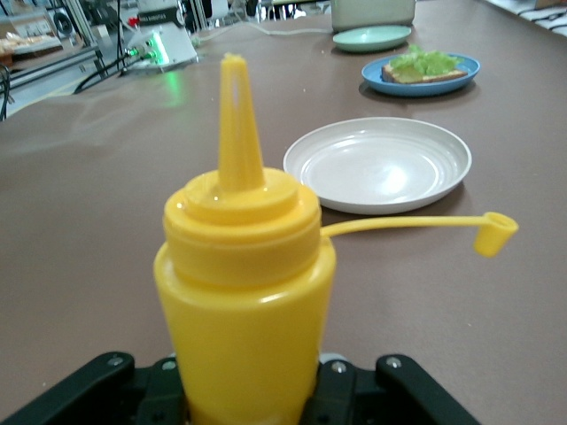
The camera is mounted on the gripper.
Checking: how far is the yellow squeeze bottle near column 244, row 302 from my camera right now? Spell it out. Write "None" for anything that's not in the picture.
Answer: seven centimetres
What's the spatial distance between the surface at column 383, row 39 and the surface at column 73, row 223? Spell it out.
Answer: eighty-five centimetres
